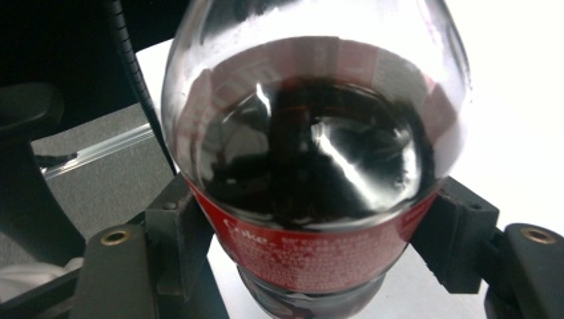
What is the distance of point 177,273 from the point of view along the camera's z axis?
0.07m

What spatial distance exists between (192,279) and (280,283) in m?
0.03

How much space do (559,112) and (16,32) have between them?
785 millimetres

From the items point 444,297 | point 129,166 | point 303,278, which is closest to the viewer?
point 303,278

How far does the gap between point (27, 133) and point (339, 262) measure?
35.4 centimetres

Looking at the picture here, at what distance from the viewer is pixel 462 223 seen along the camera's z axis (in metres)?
0.07

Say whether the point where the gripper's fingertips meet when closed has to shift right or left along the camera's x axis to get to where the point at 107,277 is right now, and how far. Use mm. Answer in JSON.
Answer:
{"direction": "left", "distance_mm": 43}

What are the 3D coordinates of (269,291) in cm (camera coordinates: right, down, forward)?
(-0.3, 3.7, 8.0)

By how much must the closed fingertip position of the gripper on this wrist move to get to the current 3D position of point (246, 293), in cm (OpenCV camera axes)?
(-3.1, 7.9, 7.2)

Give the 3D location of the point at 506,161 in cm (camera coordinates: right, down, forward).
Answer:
(17.0, 0.2, 21.7)

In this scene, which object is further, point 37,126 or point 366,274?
point 37,126

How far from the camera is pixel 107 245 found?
0.213ft

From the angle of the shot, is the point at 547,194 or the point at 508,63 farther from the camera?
the point at 508,63

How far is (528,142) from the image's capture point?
0.23 meters

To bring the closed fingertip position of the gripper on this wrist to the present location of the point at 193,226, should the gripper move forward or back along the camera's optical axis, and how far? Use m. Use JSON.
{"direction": "back", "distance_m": 0.032}

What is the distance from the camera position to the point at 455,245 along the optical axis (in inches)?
2.97

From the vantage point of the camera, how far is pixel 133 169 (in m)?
1.26

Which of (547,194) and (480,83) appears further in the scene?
(480,83)

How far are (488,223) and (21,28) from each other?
0.73 meters

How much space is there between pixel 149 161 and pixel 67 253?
89.5 cm

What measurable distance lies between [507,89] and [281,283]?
0.985 feet

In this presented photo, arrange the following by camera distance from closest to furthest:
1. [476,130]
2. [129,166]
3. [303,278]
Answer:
[303,278] < [476,130] < [129,166]

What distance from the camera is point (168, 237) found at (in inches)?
2.86

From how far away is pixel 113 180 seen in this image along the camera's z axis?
48.79 inches

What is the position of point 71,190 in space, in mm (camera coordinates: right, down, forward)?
(-905, 136, 1234)

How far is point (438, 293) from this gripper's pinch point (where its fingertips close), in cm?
12.3

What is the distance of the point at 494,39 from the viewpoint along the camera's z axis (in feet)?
1.05
